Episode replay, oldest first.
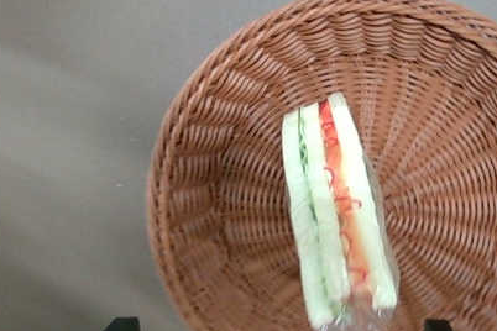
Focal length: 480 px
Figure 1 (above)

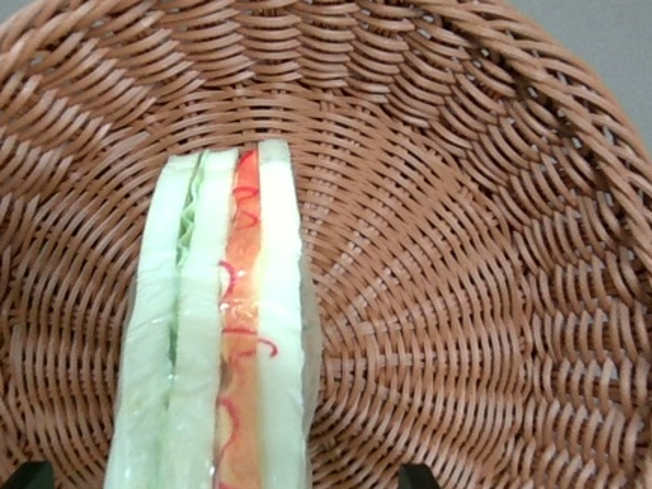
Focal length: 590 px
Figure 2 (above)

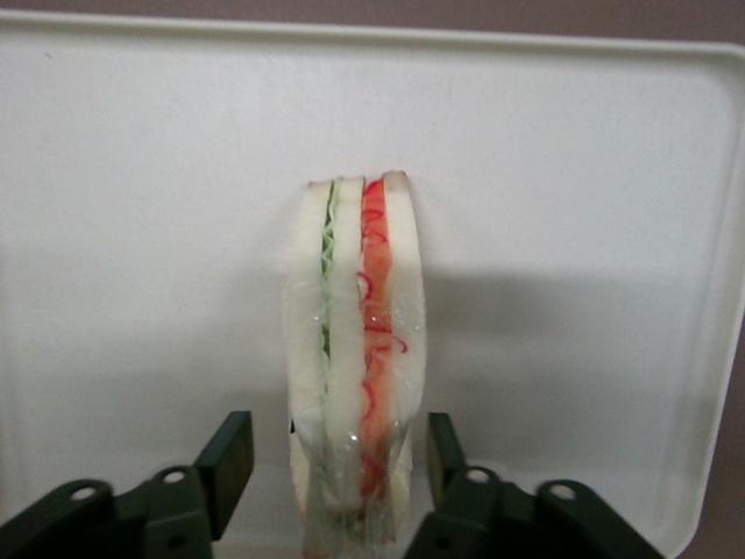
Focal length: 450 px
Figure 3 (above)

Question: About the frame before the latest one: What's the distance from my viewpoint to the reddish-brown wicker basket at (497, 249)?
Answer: ~23.7cm

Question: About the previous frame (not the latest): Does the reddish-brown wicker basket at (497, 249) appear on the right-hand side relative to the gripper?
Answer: Yes

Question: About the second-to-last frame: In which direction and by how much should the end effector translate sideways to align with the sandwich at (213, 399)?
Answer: Left: 0.3cm

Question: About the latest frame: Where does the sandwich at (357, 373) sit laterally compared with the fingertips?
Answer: Right: 0.6cm

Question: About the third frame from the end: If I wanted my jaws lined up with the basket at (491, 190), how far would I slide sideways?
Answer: Right: 13.7cm

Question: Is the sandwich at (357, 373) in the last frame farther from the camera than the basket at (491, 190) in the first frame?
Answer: No

